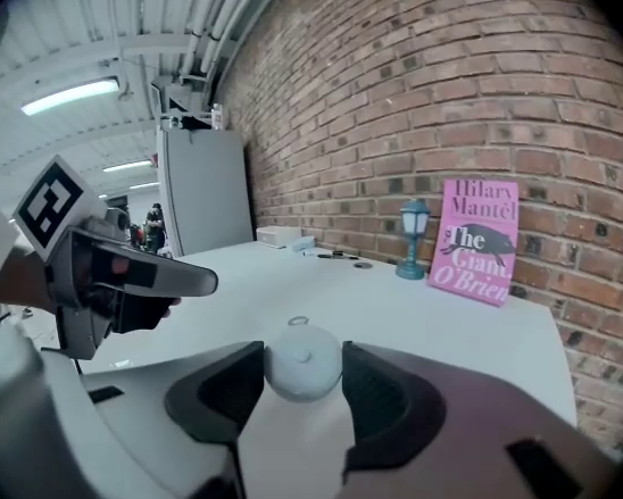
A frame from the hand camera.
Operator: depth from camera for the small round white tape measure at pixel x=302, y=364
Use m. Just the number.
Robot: 0.087
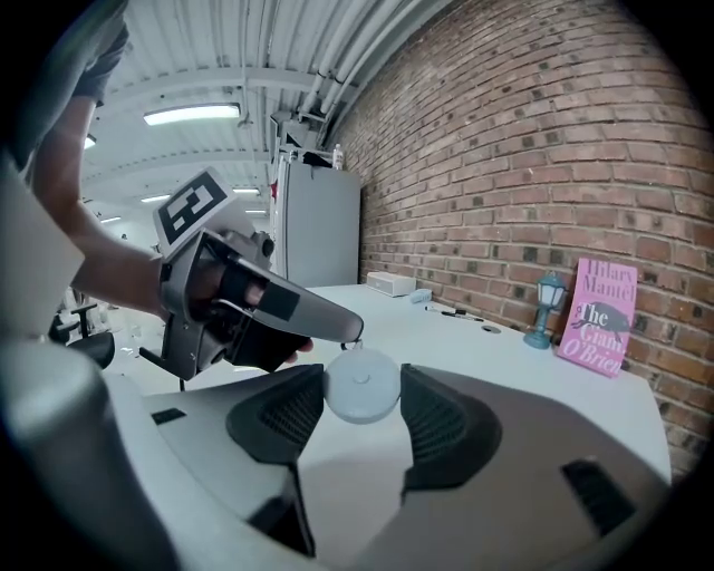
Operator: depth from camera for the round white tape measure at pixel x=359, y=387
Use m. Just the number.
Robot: 0.089
